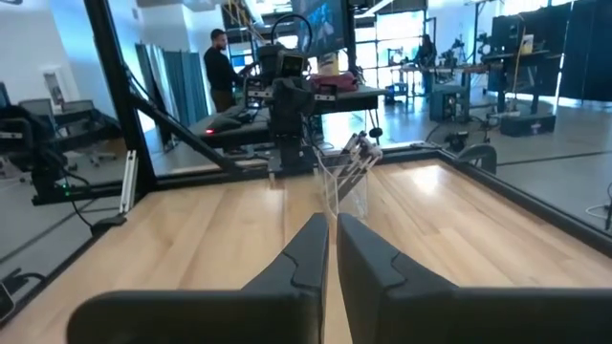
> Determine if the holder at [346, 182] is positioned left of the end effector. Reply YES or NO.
NO.
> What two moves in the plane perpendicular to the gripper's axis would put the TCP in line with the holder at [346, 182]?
Right 6.1 cm, down 13.9 cm.
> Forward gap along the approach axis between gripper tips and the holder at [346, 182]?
About 38.4 cm.
